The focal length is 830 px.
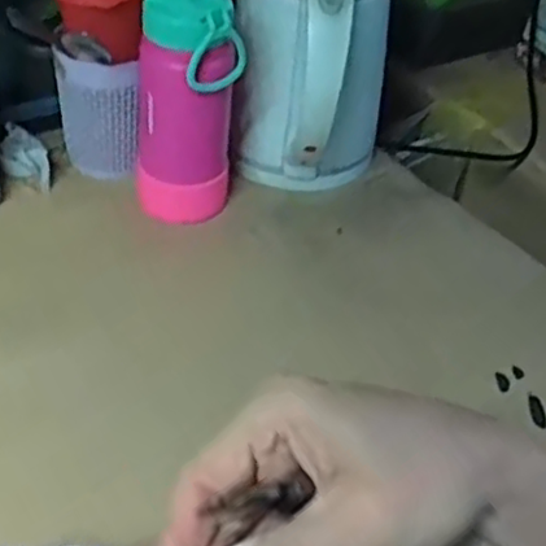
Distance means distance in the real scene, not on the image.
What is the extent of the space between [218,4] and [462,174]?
0.421 metres

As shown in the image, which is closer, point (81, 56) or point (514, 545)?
point (514, 545)

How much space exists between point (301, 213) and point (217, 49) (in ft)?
0.545

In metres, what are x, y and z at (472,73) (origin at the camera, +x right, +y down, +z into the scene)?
(0.222, -0.223, 0.934)

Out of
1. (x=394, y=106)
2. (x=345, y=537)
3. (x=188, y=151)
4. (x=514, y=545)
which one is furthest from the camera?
(x=394, y=106)

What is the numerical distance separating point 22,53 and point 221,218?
0.257 metres

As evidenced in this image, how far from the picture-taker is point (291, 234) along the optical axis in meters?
0.707

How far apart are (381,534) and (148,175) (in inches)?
18.61

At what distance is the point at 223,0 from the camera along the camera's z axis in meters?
0.589

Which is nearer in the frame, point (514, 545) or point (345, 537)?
point (345, 537)

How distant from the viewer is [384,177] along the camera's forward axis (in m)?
0.757

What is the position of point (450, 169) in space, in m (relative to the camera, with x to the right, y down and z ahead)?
(0.195, -0.114, 0.921)

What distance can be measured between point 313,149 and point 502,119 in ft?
1.126

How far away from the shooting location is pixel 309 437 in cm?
27.4

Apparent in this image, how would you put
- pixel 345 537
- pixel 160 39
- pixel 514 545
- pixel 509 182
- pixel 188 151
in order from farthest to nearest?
pixel 509 182
pixel 188 151
pixel 160 39
pixel 514 545
pixel 345 537

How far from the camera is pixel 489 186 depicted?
2.961 feet

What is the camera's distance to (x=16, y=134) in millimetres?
717

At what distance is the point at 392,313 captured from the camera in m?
0.656

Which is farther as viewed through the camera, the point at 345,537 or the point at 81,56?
the point at 81,56

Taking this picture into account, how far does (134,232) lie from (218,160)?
0.097 m

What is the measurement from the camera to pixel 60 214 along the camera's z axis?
691mm

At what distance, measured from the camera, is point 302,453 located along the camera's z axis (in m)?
0.273

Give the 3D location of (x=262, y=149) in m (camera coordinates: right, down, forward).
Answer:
(-0.009, -0.109, 0.732)
